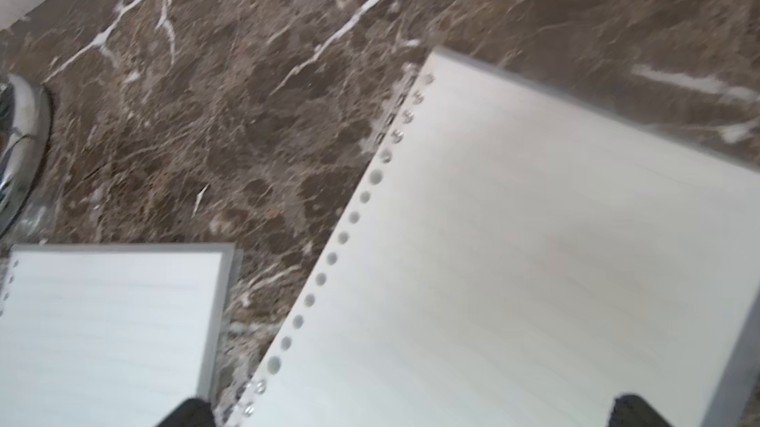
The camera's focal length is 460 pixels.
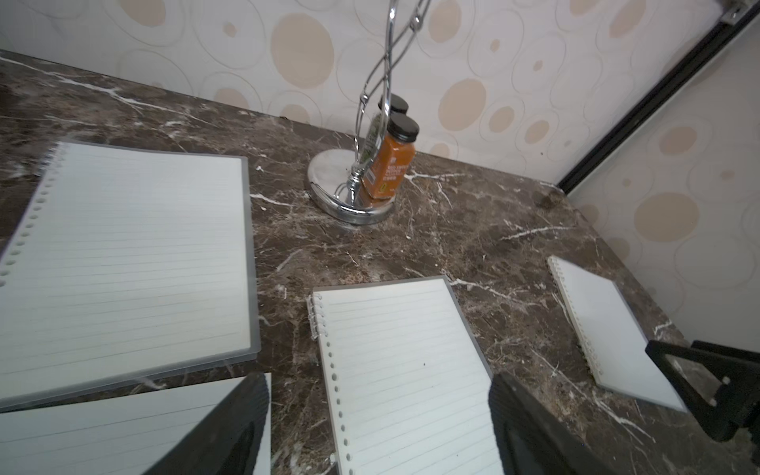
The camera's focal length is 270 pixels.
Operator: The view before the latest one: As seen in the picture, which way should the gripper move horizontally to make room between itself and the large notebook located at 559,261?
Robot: left
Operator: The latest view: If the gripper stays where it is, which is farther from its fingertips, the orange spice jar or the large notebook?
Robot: orange spice jar
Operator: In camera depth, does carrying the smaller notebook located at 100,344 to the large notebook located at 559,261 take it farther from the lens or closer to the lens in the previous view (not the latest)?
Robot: closer
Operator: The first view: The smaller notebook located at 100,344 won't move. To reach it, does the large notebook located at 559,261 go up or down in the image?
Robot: down
